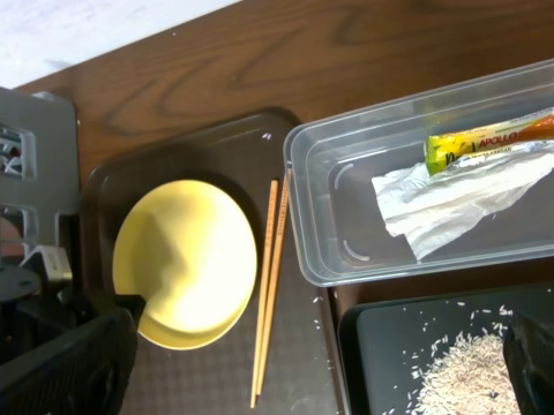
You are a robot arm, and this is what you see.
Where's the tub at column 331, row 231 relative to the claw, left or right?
right
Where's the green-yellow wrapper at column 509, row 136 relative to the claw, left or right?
right
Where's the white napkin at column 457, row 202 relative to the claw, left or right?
right
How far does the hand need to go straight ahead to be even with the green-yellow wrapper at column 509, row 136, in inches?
9.9
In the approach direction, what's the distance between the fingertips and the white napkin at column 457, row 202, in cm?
24.2
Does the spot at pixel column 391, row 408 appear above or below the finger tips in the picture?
below
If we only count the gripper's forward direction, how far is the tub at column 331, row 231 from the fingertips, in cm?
27.0
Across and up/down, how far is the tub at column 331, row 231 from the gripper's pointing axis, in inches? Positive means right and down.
0.6, 4.5
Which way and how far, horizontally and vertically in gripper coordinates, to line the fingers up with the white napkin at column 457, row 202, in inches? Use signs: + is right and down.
5.1, 2.7
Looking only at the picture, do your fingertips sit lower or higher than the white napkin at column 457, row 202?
lower
